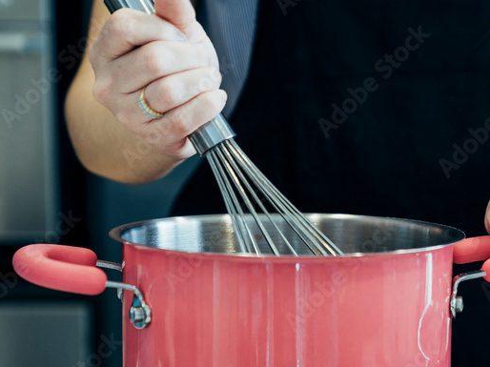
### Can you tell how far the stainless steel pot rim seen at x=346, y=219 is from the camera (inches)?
38.3

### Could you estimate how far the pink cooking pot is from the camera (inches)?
31.3

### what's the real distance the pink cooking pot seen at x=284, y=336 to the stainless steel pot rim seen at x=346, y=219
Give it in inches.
7.8

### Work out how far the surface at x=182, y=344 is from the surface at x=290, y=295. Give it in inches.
3.1

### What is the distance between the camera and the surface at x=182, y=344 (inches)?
31.8

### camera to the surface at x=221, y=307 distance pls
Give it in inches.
31.3

